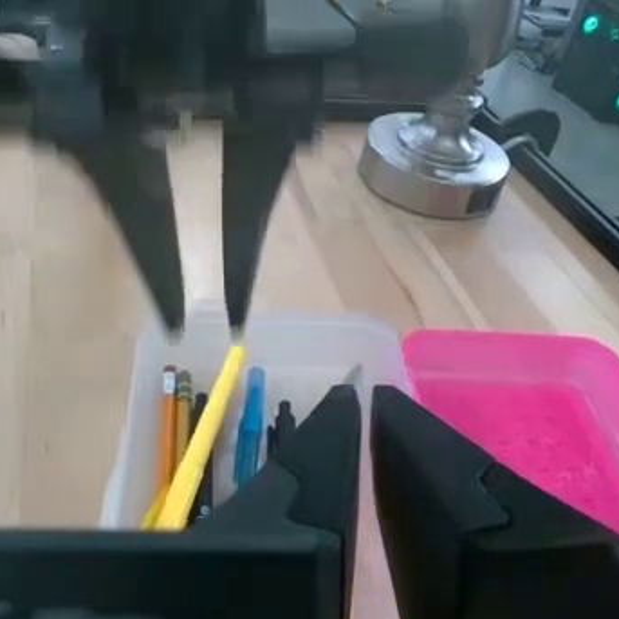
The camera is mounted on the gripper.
**Question:** If you crop this photo from the bottom edge upward, is the yellow pencil at (188, 477) the last of the two to be cut away, compared with the blue pen at (257, 378)?
**Answer:** no

**Question:** In a coordinate system for this image where y increases upward, would the blue pen at (257, 378) get a higher y value than the yellow pencil at (188, 477)?
**Answer:** yes

**Question:** Taking the blue pen at (257, 378) as zero, is the gripper's sideways error toward the camera's right or left?
**Answer:** right

